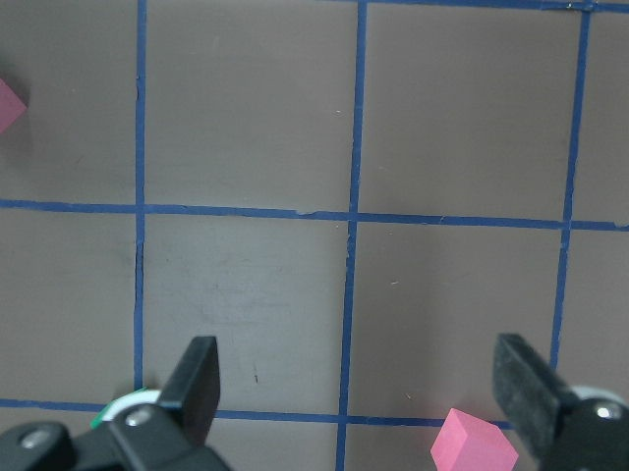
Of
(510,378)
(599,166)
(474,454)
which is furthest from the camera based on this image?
(599,166)

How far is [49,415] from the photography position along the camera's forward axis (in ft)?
1.754

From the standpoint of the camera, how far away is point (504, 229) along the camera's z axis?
513 millimetres

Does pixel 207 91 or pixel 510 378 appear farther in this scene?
pixel 207 91

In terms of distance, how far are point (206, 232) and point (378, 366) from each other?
248 mm

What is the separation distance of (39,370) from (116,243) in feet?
0.577

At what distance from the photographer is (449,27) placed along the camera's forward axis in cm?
49.4

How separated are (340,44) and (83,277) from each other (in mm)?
387

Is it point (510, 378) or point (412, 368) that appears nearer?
point (510, 378)

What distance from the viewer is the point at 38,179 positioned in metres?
0.510

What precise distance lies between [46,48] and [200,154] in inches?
7.95

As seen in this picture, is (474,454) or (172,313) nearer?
(474,454)

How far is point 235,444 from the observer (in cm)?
53.6

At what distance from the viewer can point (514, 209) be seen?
511mm

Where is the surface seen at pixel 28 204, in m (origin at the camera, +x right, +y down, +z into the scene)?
(-0.330, -0.033, 0.513)

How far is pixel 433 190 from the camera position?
1.672 ft

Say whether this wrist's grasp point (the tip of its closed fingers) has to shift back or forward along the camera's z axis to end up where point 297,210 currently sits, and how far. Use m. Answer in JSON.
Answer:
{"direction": "forward", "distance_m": 0.353}

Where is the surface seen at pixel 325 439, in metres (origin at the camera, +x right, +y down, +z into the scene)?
(0.004, 0.239, 0.535)

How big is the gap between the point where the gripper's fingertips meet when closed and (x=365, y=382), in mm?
394

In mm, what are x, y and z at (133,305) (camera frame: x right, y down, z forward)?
(-215, 82, 523)

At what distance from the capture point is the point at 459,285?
51.8cm

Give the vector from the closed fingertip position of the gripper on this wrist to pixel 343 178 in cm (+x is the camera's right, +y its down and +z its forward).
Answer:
(1.2, -10.1, 35.0)

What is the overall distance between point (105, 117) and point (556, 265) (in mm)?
528

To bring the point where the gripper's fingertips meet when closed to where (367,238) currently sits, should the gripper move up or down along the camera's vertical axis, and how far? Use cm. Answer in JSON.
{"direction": "up", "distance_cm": 3.3}

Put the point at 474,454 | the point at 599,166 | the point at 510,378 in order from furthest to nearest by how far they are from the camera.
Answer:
the point at 599,166, the point at 474,454, the point at 510,378

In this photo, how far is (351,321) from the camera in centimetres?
52.3
